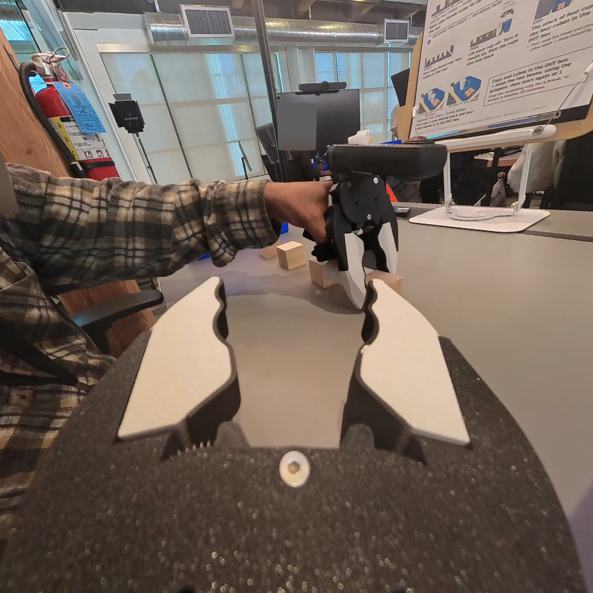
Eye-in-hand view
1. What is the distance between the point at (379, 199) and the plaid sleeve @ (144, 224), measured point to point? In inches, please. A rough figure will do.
12
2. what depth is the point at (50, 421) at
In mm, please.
222
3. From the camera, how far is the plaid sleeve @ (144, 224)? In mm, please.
335
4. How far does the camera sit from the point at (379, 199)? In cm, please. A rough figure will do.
29
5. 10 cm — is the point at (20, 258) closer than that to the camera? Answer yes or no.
no
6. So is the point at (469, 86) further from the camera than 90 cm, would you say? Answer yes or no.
no
